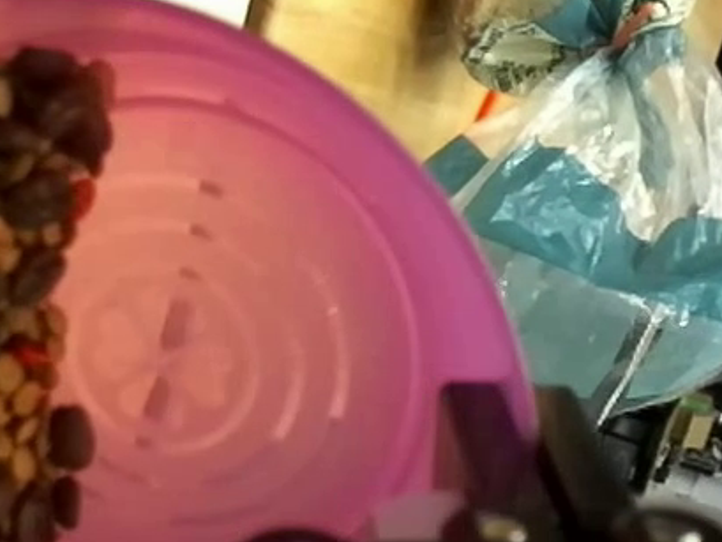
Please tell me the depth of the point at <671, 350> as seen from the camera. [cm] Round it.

57 centimeters

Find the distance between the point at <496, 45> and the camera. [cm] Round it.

68 centimeters

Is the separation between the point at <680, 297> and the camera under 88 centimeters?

Yep

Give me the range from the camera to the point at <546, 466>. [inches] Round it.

6 inches

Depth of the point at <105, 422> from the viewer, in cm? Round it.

19 centimeters

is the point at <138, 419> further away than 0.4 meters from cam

Nope

